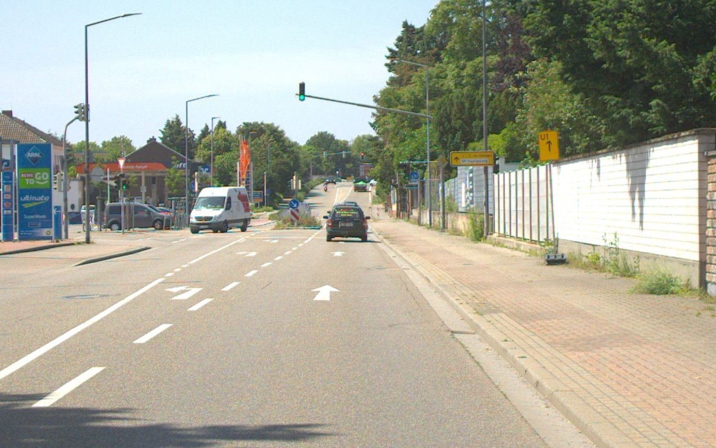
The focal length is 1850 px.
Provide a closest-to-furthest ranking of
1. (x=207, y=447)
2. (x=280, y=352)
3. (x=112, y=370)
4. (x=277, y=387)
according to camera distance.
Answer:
(x=207, y=447) → (x=277, y=387) → (x=112, y=370) → (x=280, y=352)

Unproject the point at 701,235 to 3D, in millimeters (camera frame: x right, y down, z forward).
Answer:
(4963, 160, 26930)

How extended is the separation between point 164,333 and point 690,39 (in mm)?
11614

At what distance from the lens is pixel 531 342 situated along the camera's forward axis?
1925 centimetres

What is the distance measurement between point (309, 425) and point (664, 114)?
60.0ft

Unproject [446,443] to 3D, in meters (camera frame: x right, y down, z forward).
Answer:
(0.56, 1.37, 11.73)

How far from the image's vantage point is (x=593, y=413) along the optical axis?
13.0 metres

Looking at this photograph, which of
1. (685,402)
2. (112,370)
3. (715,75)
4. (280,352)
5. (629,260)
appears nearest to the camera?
(685,402)

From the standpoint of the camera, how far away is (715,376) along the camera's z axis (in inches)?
596

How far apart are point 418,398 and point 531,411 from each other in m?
1.06

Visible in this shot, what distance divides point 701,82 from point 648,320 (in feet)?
24.8

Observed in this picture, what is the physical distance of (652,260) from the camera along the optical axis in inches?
1228

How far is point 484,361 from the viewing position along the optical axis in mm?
18096

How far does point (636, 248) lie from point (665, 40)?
216 inches

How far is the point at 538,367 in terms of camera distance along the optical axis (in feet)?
54.2

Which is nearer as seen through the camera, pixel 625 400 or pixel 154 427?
pixel 154 427

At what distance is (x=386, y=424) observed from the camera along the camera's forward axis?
41.5ft

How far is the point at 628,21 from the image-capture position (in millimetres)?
29121

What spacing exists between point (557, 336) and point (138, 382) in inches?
239

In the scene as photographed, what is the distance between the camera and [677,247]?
2903 centimetres

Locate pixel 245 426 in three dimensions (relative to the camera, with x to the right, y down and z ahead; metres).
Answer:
(-0.75, 1.34, 12.39)

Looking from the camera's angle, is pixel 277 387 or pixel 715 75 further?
pixel 715 75

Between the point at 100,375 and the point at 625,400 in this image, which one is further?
the point at 100,375
